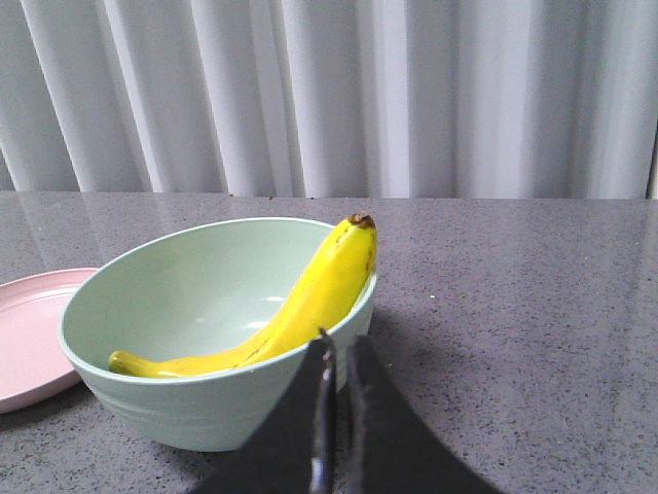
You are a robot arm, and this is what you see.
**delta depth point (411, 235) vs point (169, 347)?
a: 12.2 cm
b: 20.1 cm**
b: 20.1 cm

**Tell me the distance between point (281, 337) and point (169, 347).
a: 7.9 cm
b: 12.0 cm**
b: 12.0 cm

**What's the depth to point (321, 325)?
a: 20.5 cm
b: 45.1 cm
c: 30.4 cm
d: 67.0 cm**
c: 30.4 cm

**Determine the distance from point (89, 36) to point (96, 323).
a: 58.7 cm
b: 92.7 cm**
a: 58.7 cm

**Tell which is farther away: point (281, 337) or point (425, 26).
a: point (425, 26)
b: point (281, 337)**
a: point (425, 26)

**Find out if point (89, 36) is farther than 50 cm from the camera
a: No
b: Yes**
b: Yes

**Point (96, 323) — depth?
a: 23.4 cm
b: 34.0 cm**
b: 34.0 cm

